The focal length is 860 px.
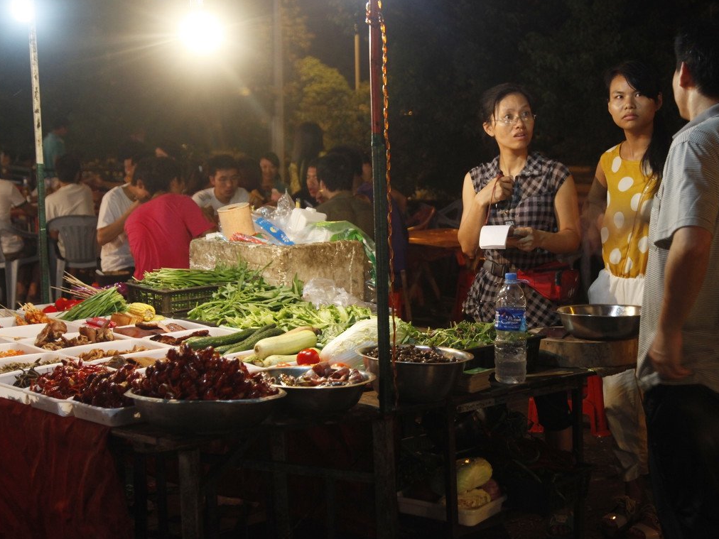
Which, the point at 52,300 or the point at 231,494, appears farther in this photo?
the point at 52,300

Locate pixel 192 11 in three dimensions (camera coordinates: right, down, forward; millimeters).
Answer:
(-1593, -2473, 8239)

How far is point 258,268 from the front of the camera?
18.0 ft

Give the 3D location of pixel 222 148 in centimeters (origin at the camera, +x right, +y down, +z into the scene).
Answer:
(-450, -397, 2836)

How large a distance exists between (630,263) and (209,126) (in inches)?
979

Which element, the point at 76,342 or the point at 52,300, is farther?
the point at 52,300

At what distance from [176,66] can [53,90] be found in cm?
374

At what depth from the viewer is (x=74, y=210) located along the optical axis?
8.83 m

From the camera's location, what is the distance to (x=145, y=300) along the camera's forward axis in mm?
5520

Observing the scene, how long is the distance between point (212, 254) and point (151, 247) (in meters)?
0.79

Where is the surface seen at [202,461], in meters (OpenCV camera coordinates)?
(-0.70, 0.86, 3.87)

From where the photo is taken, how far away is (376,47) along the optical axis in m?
3.15

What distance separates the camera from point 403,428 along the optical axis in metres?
4.32

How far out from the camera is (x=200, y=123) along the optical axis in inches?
1109

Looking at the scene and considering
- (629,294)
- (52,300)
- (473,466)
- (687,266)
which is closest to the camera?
(687,266)

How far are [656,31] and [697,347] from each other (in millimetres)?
11415

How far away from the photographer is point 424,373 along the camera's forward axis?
328 centimetres

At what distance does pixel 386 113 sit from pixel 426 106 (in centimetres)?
1351

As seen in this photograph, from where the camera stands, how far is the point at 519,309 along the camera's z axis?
11.7ft

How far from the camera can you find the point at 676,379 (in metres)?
2.99

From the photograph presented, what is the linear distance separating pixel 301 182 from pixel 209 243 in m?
4.69

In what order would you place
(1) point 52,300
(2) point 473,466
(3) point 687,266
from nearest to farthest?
1. (3) point 687,266
2. (2) point 473,466
3. (1) point 52,300
